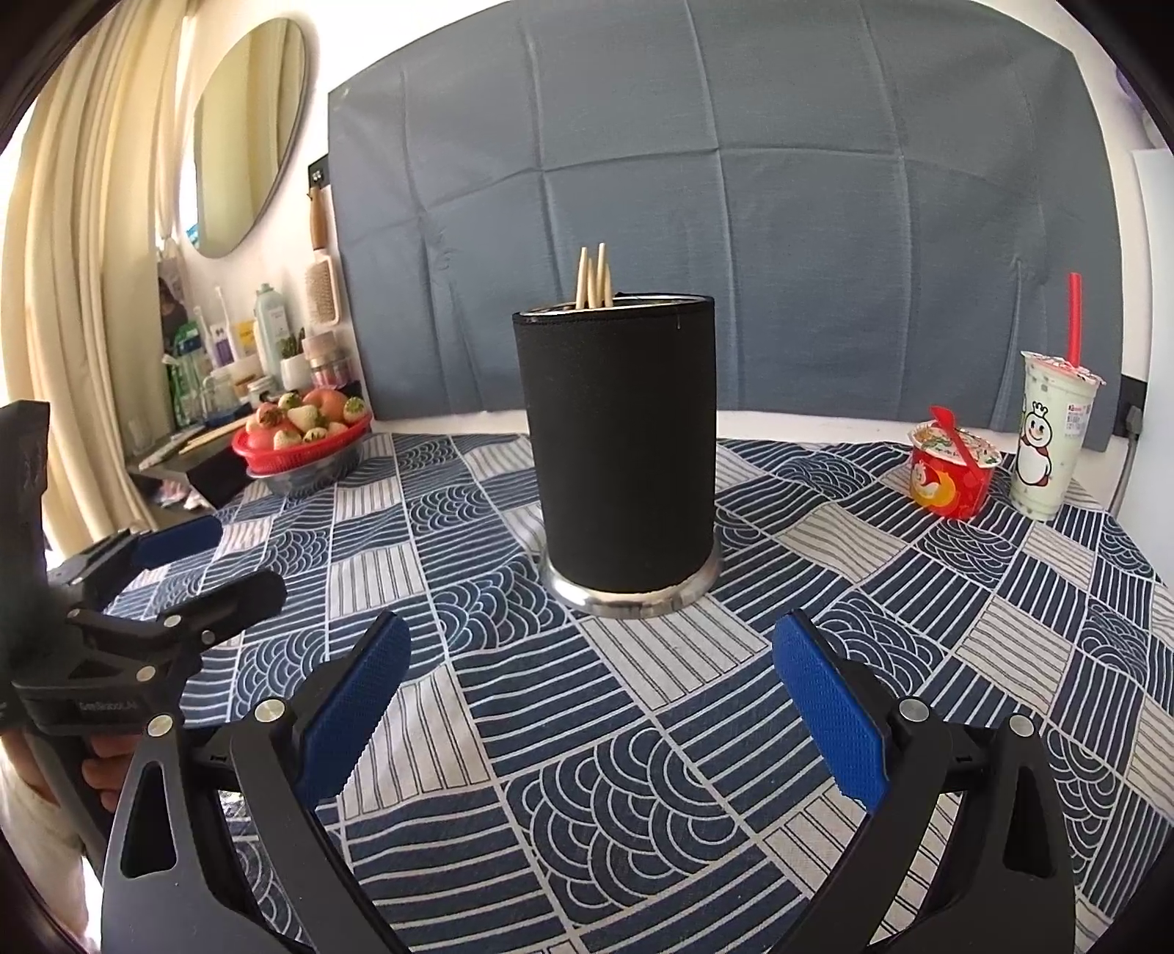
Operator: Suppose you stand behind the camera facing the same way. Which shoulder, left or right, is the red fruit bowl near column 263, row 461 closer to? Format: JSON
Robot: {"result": "left"}
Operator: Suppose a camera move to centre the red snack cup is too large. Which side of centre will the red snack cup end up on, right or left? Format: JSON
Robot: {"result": "left"}
